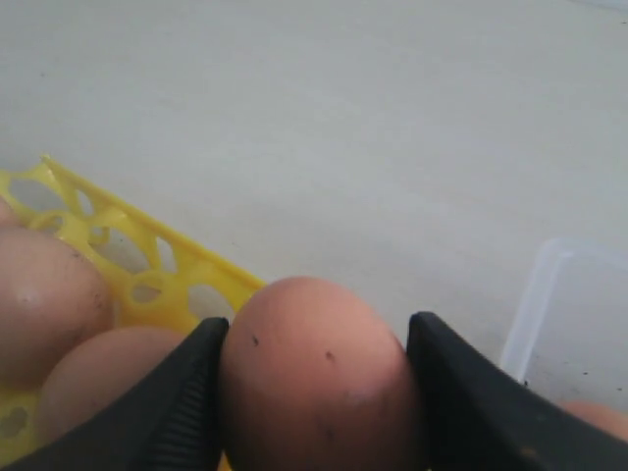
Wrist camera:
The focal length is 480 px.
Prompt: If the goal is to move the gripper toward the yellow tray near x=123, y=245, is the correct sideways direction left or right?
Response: left

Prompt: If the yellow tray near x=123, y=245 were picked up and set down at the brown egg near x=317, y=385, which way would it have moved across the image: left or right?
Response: right

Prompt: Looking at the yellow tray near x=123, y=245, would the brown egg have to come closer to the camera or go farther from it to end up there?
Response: farther

